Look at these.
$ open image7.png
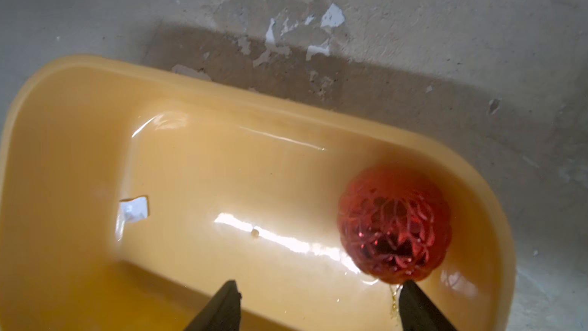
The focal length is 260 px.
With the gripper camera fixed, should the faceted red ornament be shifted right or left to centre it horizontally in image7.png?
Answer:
left
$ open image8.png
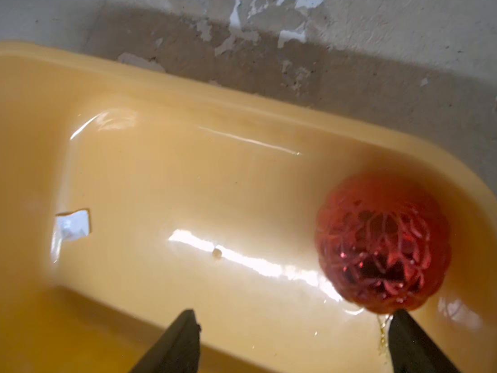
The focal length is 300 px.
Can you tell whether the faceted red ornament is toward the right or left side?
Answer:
right
